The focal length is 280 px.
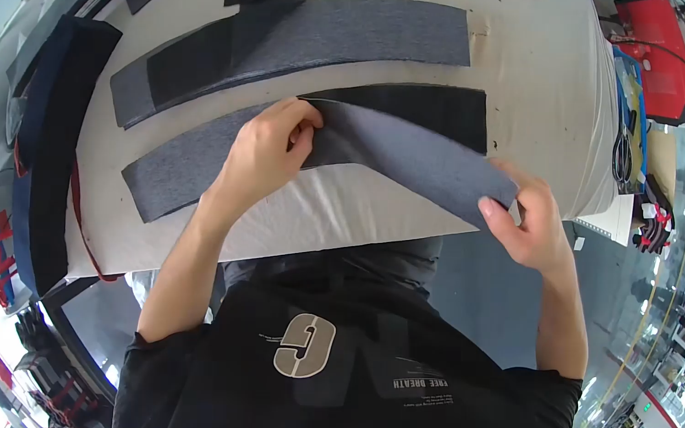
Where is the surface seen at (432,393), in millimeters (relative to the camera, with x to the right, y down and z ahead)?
(84, 163, 212)

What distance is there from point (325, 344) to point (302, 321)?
46 mm

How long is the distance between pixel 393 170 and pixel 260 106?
0.170 meters

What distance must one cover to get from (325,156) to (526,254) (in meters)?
0.236

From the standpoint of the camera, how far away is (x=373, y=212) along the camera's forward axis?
0.374m

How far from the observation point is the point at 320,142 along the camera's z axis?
1.052ft

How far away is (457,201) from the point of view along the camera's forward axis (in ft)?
0.809

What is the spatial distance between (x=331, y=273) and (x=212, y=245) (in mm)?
194

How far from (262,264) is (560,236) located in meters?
0.405

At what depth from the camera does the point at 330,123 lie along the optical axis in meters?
0.306

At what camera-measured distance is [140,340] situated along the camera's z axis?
0.775 feet

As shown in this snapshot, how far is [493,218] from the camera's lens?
0.673 feet

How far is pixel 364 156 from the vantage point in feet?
1.027

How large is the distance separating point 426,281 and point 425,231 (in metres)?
0.134

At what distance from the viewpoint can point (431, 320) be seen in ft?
1.086

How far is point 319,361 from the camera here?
0.252m

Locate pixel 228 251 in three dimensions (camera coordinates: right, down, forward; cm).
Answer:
(-16.2, 5.1, 37.5)

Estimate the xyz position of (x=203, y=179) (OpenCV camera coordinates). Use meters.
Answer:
(-0.175, -0.046, 0.324)

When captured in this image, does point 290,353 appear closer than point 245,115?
Yes
